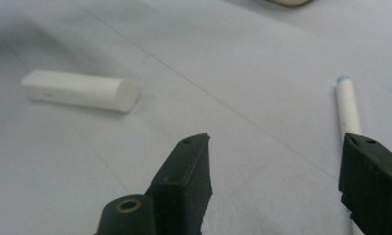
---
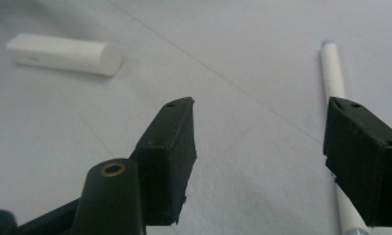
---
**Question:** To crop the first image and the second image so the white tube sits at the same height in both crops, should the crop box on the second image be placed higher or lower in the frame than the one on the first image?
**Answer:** higher

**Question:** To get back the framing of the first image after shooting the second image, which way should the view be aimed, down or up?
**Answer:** up

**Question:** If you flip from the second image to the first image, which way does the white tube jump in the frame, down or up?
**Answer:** down

